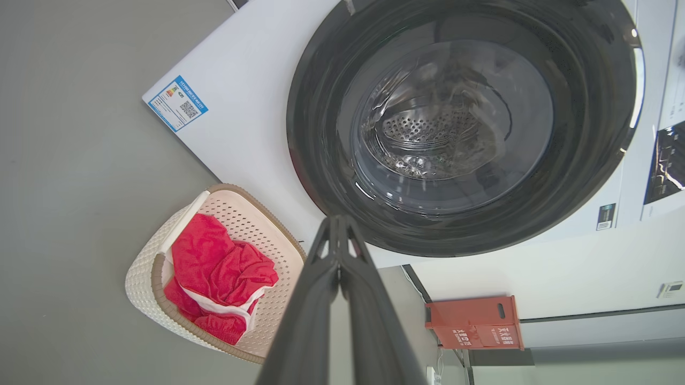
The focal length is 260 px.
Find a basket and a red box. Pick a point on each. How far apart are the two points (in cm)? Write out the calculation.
Basket: at (144, 289), depth ~ 35.6 cm
Red box: at (473, 321), depth ~ 161.1 cm
Difference in the image plane ~ 131.1 cm
Depth difference = 161.1 - 35.6 = 125.5 cm
Total distance = sqrt(difference in the image plane**2 + depth difference**2) = sqrt(131.1**2 + 125.5**2) = 181.5 cm
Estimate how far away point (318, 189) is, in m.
0.502
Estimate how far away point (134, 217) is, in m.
0.445
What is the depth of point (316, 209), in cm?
57.9
